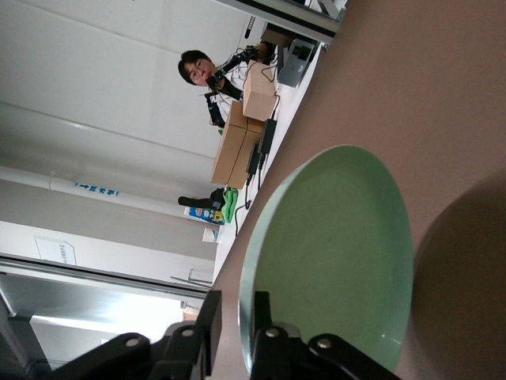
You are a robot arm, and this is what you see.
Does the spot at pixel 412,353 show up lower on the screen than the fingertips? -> yes
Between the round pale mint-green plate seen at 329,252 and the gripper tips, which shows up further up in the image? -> the round pale mint-green plate seen at 329,252
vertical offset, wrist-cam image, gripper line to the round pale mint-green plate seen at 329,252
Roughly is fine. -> 0.02 m up
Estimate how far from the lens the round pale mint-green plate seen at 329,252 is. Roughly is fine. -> 0.20 m
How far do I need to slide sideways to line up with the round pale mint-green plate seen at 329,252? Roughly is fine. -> 0.06 m right
